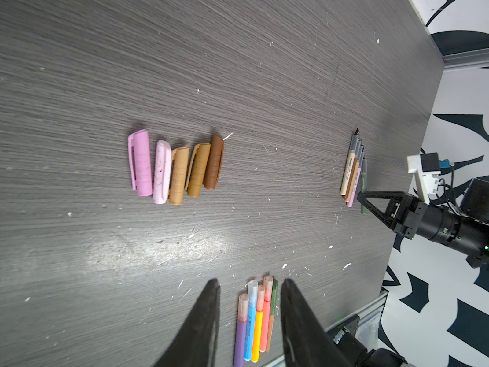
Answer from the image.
can u tell if the green cap at (275, 284) is left or right of gripper With respect to the fingers, the green cap at (275, 284) is located on the right.
What's the left-right separation from the fingertips to the pale pink pen cap at (244, 300)? The off-center distance of the pale pink pen cap at (244, 300) from the gripper centerline is 0.3 centimeters to the left.
Along the approach direction, how far must the gripper still advance to reach the pale pink pen cap at (244, 300)? The forward offset of the pale pink pen cap at (244, 300) from the gripper's fingertips along the gripper's axis is 13.2 centimeters.
From the gripper's perspective, how far above or below its aim is the pale pink pen cap at (244, 300)? Aligning the fingers with the pale pink pen cap at (244, 300), as seen in the wrist camera, takes a vertical move of 20.4 centimeters down.
How far forward must the end effector still travel before its fingertips draw level with the green cap at (275, 284)? Only counting the approach direction, the green cap at (275, 284) is forward of the fingertip plane by 16.5 centimeters.
